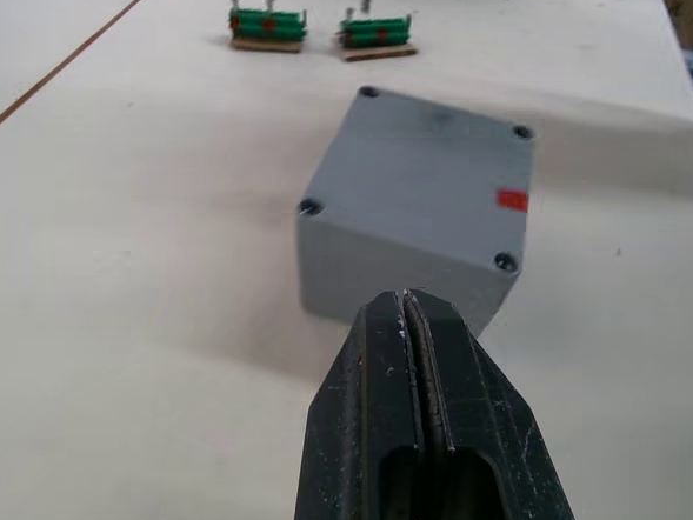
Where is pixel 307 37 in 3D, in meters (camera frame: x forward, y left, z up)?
(0.307, 0.025, 0.147)

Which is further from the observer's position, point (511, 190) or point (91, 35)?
point (91, 35)

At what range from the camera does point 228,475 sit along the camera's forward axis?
0.150m

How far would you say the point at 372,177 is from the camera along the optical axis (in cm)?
15.1

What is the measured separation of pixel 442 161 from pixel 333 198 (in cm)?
4.2

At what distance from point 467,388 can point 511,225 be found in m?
0.091

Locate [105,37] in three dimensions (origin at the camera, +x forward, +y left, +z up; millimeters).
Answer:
(293, 151, 139)

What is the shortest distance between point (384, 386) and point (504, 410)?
0.017m

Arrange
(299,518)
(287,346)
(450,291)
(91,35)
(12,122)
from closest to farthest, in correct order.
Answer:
(299,518) → (450,291) → (287,346) → (12,122) → (91,35)

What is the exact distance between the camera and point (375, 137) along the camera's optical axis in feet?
0.535

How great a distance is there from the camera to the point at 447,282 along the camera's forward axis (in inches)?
5.63

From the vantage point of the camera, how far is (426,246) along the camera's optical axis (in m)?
0.135

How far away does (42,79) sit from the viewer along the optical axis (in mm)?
262

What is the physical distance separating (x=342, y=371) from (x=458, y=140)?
0.120 m

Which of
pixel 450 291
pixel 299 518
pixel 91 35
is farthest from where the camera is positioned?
pixel 91 35

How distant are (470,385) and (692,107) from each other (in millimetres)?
339

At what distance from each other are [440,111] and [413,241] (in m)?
0.067

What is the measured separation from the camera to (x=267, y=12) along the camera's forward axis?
0.925 ft

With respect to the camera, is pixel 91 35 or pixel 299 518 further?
pixel 91 35

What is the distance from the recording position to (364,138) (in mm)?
162

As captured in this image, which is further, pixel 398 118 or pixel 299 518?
pixel 398 118

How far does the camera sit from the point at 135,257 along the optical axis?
0.640ft

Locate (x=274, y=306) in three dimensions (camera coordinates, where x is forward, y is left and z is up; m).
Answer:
(0.185, 0.028, -0.018)
